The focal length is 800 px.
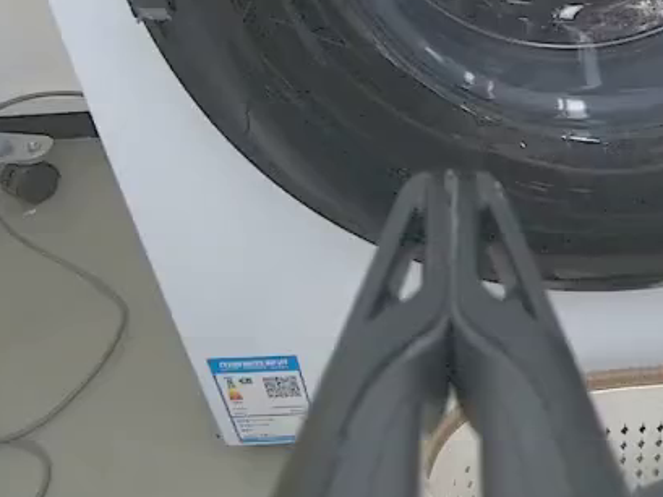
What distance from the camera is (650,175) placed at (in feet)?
1.412

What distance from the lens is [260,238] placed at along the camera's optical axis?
1.745ft

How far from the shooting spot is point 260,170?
0.454 metres

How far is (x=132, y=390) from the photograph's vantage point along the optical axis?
81.4cm

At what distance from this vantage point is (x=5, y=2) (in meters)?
1.035

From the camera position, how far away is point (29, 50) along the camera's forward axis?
42.64 inches

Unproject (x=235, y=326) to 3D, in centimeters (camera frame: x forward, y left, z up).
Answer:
(59.3, 6.6, -5.4)

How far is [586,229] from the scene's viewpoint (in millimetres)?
451

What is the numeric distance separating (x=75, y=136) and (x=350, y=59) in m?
0.819

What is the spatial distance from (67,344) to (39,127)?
383 mm

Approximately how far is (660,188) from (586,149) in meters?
0.048

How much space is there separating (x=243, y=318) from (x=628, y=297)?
26.9 cm

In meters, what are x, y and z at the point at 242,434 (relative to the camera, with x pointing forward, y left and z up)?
(0.689, 0.070, -0.150)

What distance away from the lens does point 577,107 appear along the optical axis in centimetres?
45.4

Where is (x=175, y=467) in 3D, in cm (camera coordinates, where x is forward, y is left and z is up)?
(73.8, 13.0, -18.5)

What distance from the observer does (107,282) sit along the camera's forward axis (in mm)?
938

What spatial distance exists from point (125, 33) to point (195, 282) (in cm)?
19.1
